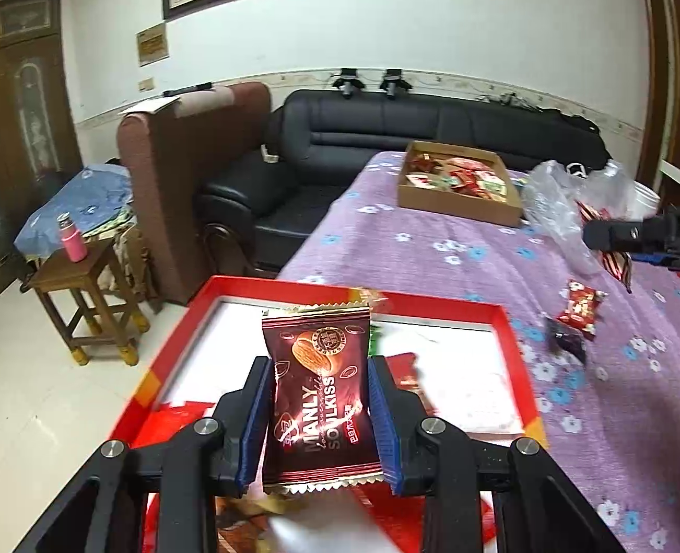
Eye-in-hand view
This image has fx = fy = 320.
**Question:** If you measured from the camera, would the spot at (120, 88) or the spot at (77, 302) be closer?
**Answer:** the spot at (77, 302)

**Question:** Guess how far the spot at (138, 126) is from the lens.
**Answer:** about 88.7 cm

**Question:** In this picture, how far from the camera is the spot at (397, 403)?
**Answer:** about 8.8 cm

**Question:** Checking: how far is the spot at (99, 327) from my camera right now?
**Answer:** about 119.9 cm

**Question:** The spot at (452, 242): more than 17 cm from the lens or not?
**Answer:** yes

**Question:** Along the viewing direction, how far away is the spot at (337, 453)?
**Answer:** about 9.5 cm

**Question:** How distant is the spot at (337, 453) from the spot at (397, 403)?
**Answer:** about 2.8 cm

